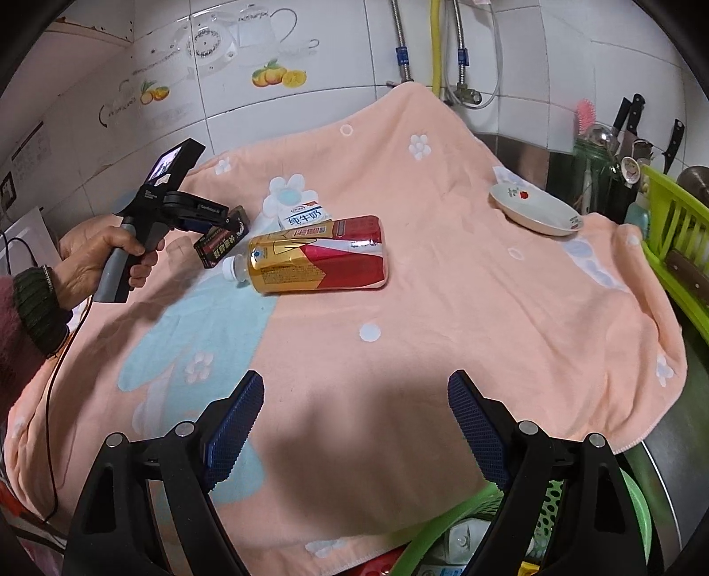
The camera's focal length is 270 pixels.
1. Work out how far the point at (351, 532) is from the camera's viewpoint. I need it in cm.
Roughly 12.2 cm
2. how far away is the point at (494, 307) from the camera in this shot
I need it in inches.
Roughly 9.5 in
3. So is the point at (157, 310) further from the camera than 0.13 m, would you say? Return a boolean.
True
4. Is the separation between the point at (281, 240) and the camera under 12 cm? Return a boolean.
False
